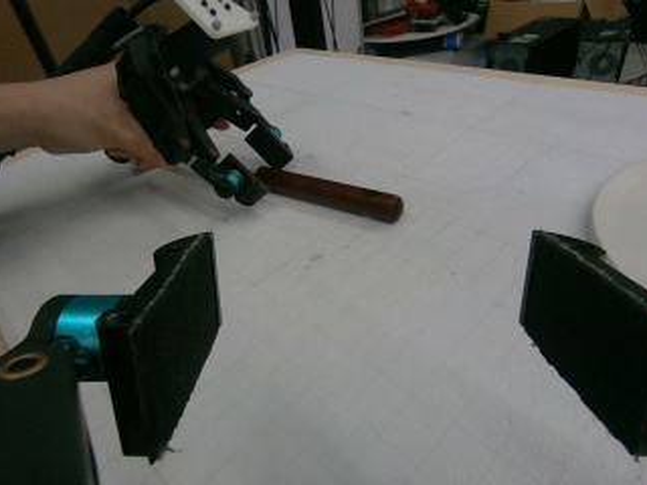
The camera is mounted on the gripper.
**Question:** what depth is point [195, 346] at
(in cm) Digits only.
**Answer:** 8.6

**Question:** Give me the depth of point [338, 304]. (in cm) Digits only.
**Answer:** 24.3

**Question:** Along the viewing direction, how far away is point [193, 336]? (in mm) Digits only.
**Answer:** 86

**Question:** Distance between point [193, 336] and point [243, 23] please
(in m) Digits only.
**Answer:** 0.282

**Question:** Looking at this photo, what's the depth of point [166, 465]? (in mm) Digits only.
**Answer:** 183

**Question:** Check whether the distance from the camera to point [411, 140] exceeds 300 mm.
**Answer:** yes

